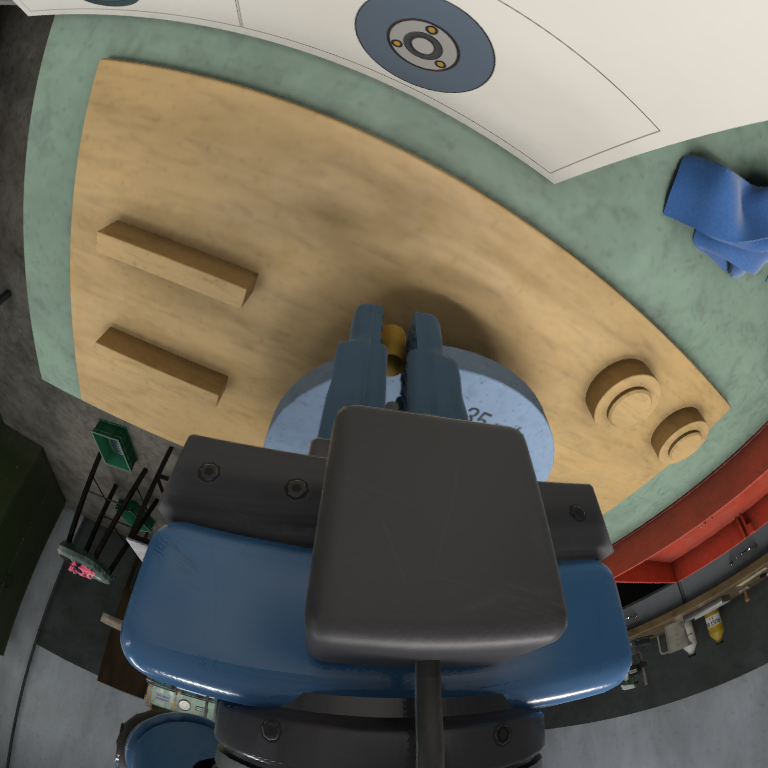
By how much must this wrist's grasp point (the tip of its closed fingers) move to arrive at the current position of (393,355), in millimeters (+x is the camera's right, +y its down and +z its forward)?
(0, 9, -12)

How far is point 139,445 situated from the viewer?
176.0 cm

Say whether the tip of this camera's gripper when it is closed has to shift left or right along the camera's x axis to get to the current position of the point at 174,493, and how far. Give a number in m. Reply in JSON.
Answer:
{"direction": "left", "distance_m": 0.043}

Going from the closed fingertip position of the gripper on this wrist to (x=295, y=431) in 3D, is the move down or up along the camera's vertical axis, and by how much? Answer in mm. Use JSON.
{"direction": "down", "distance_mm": 48}

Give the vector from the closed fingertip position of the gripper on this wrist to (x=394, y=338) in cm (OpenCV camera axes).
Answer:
(0.1, 0.2, -0.5)

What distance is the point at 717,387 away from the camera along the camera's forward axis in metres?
0.30

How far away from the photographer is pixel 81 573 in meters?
1.44

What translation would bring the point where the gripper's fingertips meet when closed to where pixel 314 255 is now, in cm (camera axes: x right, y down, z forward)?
(-4.8, -6.2, 7.0)

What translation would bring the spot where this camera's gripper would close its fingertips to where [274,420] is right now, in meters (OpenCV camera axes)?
(-0.068, 0.042, 0.056)

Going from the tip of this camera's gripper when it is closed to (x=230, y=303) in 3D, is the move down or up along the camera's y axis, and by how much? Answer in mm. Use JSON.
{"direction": "up", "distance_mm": 31}

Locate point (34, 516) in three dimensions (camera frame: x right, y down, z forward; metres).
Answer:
(-2.686, 1.018, 1.854)

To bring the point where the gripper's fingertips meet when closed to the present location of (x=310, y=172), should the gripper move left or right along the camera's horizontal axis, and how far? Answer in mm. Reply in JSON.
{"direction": "left", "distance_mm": 46}

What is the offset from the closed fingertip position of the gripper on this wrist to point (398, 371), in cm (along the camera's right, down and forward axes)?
(0.2, 1.5, -0.7)

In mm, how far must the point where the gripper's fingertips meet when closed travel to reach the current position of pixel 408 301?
97

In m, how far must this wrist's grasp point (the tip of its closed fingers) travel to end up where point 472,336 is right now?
0.12

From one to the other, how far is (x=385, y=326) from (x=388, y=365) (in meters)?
0.02

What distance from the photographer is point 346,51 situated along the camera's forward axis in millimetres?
141

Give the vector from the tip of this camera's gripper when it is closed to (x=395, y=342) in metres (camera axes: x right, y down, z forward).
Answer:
(0.001, 0.003, -0.007)

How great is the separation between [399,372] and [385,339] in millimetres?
15
